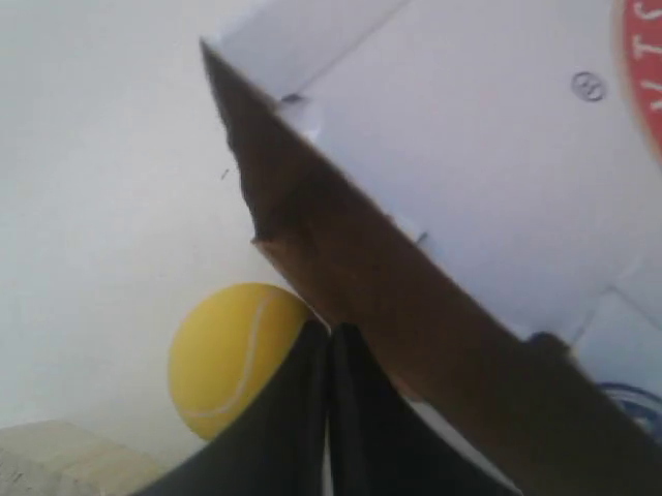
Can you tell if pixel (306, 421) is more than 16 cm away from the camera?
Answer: no
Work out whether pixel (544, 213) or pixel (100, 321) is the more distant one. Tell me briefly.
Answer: Pixel (100, 321) is further.
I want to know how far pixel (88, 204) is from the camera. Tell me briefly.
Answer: It's 23.8 cm away.
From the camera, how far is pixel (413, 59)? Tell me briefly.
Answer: The depth is 11.2 cm.
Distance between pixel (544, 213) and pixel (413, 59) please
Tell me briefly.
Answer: About 4.3 cm.
